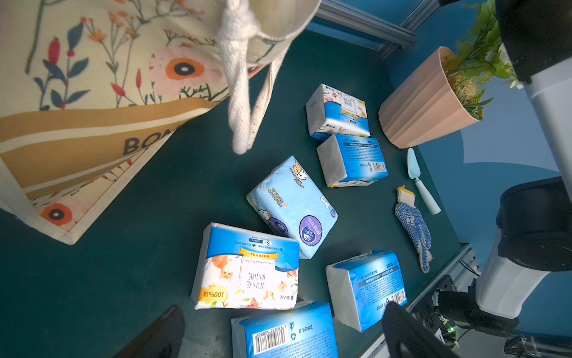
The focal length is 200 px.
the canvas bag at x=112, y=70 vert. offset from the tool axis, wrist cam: up by 3.7 inches
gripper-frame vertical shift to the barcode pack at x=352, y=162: down by 1.8 inches
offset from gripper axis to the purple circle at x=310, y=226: right by 1.7 inches, down by 4.2 inches
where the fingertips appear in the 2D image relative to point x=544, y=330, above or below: above
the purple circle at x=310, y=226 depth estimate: 12.5 inches
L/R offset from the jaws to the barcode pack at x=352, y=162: right by 5.4 inches
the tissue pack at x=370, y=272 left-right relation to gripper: right
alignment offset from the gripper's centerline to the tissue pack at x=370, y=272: right by 5.8 inches, down by 7.2 inches
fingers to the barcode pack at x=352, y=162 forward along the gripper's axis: 12.1 inches
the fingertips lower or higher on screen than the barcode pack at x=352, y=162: lower
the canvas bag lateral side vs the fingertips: left
